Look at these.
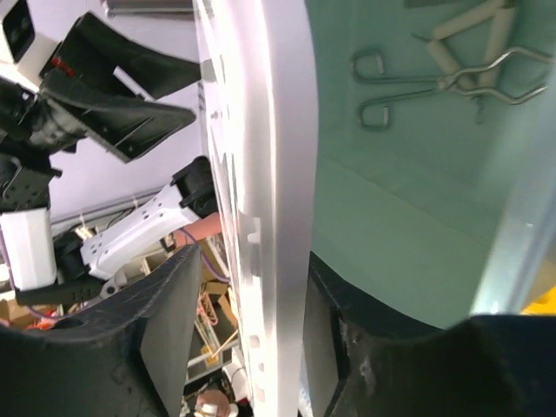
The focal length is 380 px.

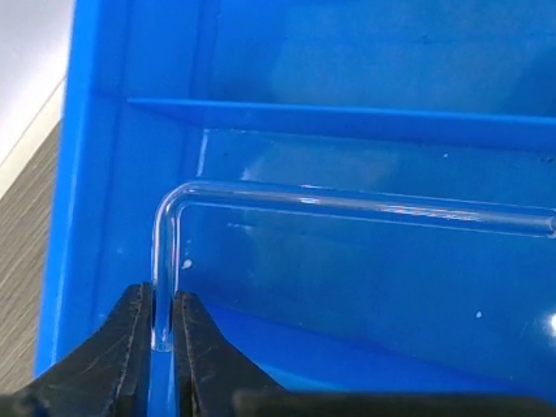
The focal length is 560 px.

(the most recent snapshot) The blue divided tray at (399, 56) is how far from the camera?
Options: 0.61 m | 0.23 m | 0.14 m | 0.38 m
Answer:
0.23 m
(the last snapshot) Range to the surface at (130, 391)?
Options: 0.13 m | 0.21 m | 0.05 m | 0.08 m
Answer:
0.08 m
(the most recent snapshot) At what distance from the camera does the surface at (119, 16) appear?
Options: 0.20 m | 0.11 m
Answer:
0.20 m
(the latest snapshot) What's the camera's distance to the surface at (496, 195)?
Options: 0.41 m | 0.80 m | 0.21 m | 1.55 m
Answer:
0.21 m
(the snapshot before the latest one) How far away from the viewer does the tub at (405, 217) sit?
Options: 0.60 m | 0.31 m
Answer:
0.31 m
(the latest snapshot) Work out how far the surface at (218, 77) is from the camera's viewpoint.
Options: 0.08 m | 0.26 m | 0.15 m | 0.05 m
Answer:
0.26 m
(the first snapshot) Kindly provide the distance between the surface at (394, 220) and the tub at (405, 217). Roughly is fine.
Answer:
0.01 m
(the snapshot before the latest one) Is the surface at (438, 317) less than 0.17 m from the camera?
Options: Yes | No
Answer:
No
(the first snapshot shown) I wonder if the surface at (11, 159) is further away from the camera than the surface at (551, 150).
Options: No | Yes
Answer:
Yes
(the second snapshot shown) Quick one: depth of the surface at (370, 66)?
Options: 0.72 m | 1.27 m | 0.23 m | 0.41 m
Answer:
0.23 m
